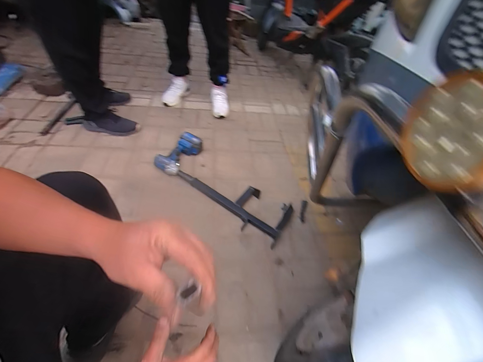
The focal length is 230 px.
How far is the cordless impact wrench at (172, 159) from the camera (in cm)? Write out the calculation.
Edges: (160, 170), (197, 136)
Actual size across the line of sight ≈ 23.9 cm
Apparent size = √((197 - 160)² + (170 - 136)²) = 50 px
Distance = focal length · actual size / apparent size = 230 · 23.9 / 50 = 109.9 cm
